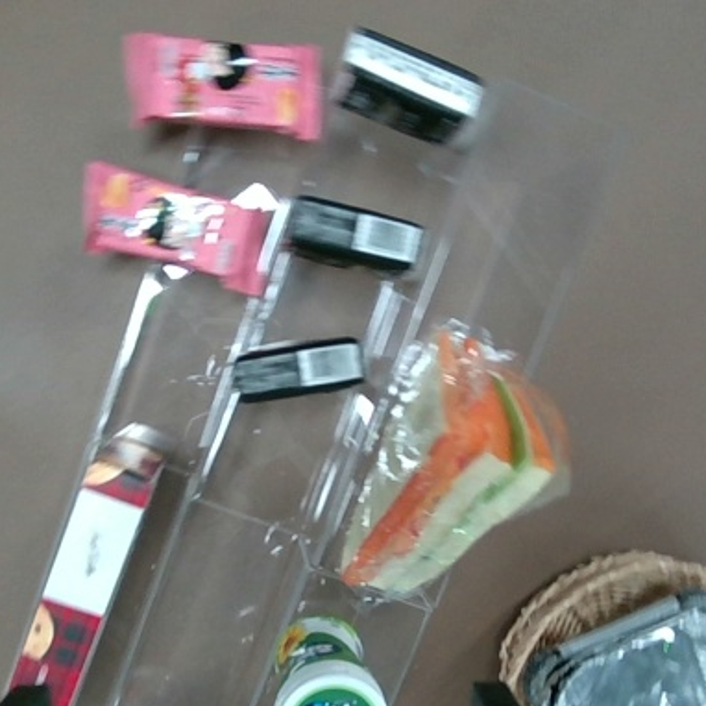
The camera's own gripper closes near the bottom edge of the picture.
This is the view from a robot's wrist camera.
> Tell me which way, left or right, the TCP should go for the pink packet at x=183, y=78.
I'm going with left.
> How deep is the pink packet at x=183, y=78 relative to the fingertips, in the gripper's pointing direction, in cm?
Something like 32.3 centimetres.
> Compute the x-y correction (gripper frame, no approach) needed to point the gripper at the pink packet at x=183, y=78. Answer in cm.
You'd move 7.3 centimetres to the left and 24.4 centimetres up.
